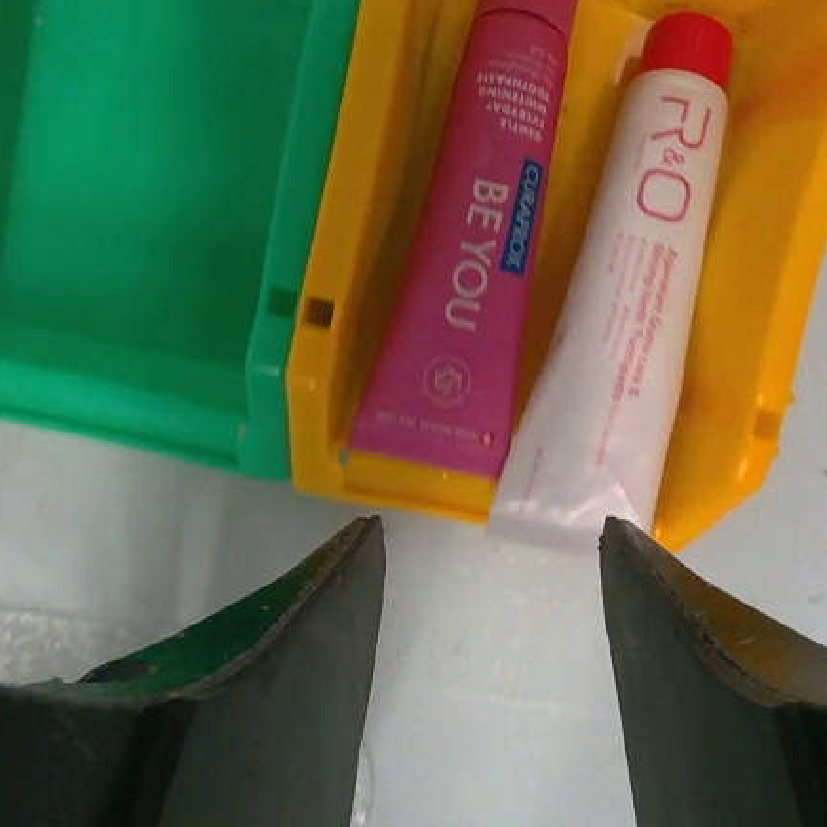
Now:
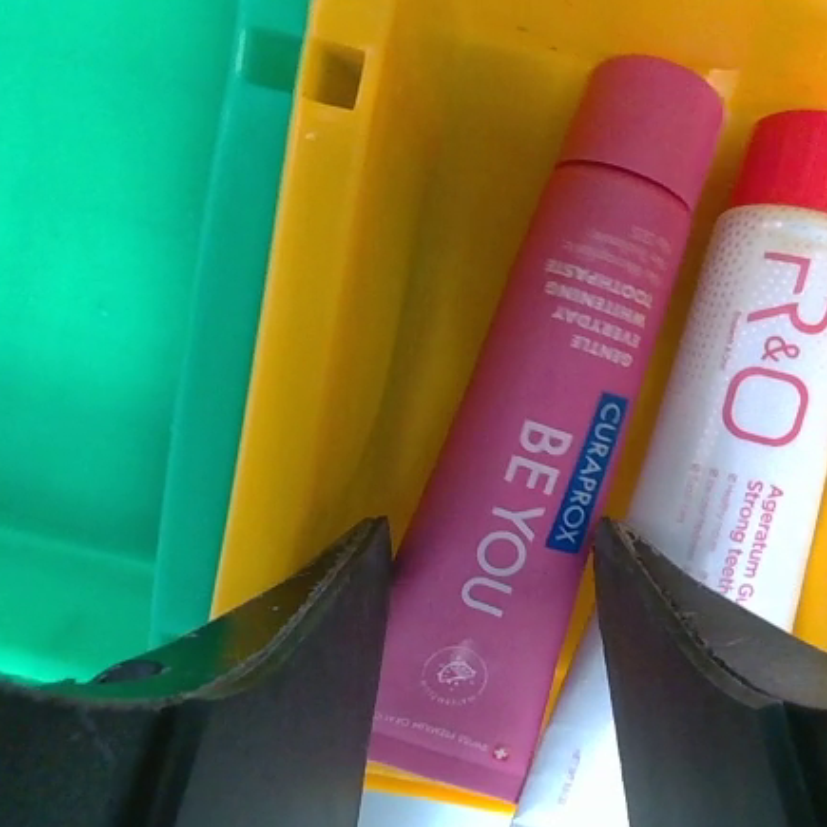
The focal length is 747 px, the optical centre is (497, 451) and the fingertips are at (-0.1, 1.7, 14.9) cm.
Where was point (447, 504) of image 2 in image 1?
[429, 245]
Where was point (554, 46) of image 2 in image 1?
out of view
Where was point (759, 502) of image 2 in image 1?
[662, 259]
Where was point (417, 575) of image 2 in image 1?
[411, 300]
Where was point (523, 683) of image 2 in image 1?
[497, 382]
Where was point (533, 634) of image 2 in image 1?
[499, 341]
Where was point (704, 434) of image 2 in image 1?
[625, 212]
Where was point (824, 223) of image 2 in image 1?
[697, 80]
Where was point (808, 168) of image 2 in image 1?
[686, 48]
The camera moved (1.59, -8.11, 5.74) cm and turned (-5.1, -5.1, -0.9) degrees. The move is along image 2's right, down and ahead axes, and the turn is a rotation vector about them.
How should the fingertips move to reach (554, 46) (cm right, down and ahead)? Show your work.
Match in image 1: out of view, so can't triangulate
Depth ~ 14.3 cm
Right of the camera = (x - centre x) * depth / focal length = (554 - 497) * 14.3 / 747 = 1.1 cm
Down from the camera = (y - centre y) * depth / focal length = (46 - 451) * 14.3 / 747 = -7.8 cm
From the fingertips = (right, down, depth) - fingertips = (1.1, -7.8, 14.3) - (-0.1, 1.7, 14.9) = (1.2, -9.5, -0.6) cm
Between the fingers? no
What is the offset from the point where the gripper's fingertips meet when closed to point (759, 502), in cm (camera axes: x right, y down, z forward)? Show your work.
Match in image 1: (662, 259)
Lens distortion: small
Corrected for the turn = (662, 259) rotated by (5.1, 5.1, 0.9) degrees = (743, 184)
Disparity in y = 184 - 502 = -318 px
Pixels from centre = 184 - 451 = -267 px
Depth = (focal length * move down - pixels from centre * move ahead) / disparity = (747 * (-8.11) - (-267) * 5.74) / (-318) = (-6058.17 - (-1532.58)) / (-318) = -4525.59 / (-318) = 14.2 cm
Right of the camera = (x - centre x) * depth / focal length = (759 - 497) * 14.2 / 747 = 5.0 cm
Down from the camera = (y - centre y) * depth / focal length = (502 - 451) * 14.2 / 747 = 1.0 cm
From the fingertips = (right, down, depth) - fingertips = (5.0, 1.0, 14.2) - (-0.1, 1.7, 14.9) = (5.1, -0.7, -0.7) cm
Between the fingers? no
